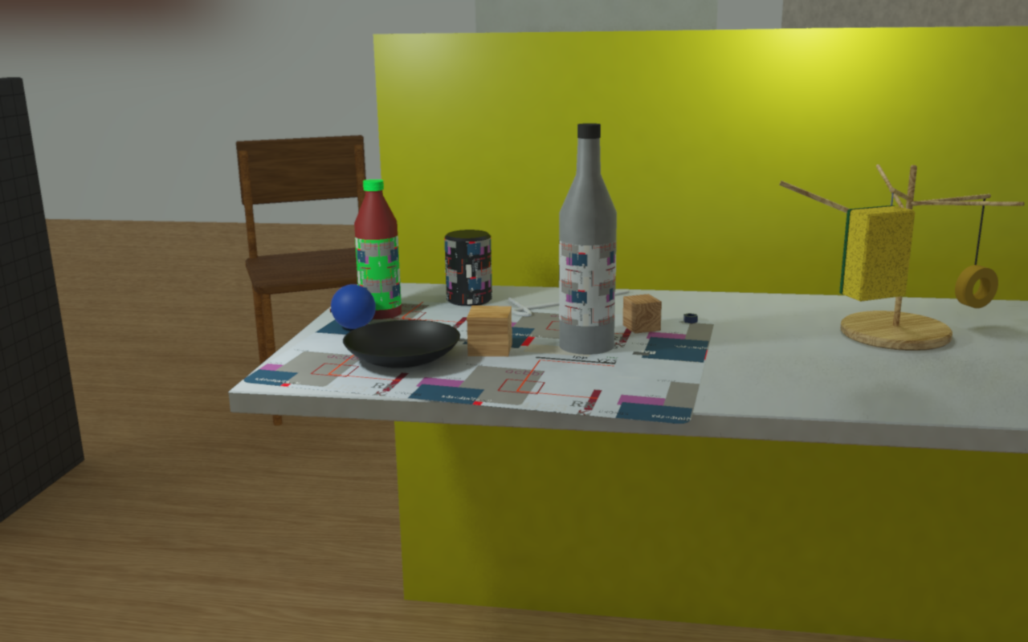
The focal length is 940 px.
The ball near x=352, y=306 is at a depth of 1.35 m.
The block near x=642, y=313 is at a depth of 1.34 m.
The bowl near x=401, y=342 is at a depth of 1.30 m.
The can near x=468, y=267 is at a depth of 1.47 m.
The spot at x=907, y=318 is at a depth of 1.35 m.
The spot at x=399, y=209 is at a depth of 1.80 m.
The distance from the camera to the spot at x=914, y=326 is 1.32 m.
